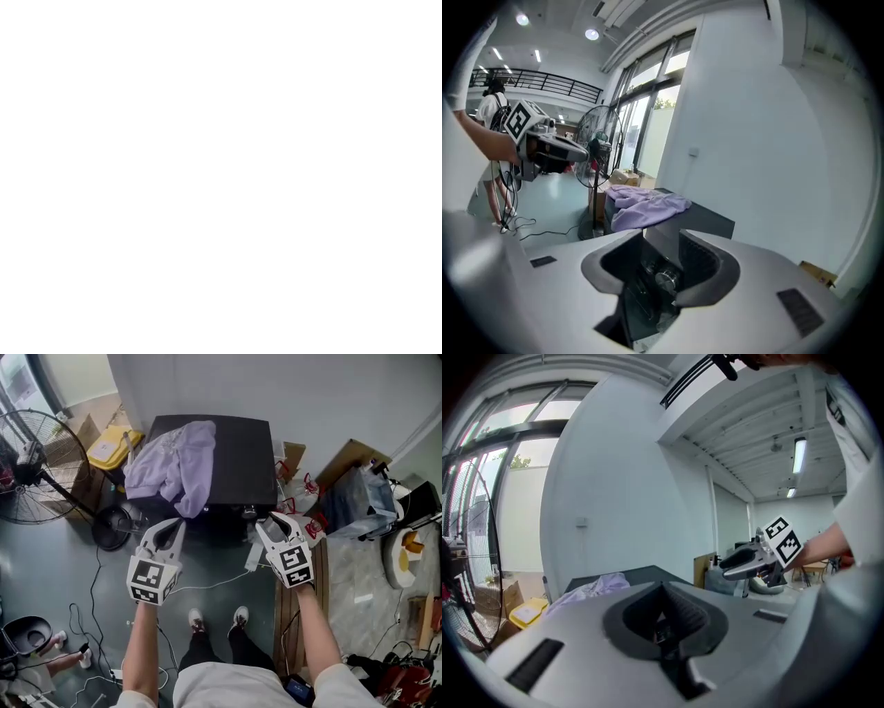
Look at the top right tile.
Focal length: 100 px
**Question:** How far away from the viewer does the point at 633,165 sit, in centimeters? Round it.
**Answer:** The point at 633,165 sits about 192 centimeters away.

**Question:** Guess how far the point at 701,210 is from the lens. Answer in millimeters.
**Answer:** Its depth is about 593 millimeters.

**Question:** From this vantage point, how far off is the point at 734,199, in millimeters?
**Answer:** Close to 726 millimeters.

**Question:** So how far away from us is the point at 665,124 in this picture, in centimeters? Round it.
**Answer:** It's 162 centimeters away.

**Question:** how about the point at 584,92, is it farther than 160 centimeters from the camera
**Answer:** yes

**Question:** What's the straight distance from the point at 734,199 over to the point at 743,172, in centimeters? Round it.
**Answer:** Somewhere around 23 centimeters.

